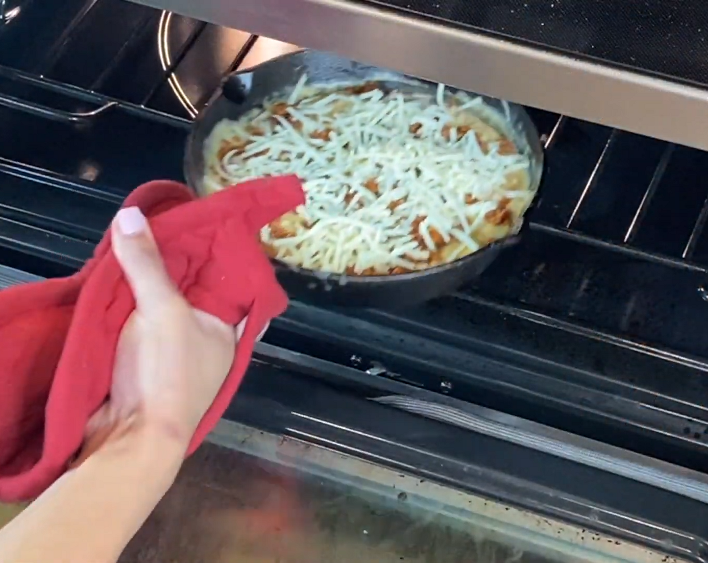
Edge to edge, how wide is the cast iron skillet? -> 23.5 centimetres
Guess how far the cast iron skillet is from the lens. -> 107.3 centimetres
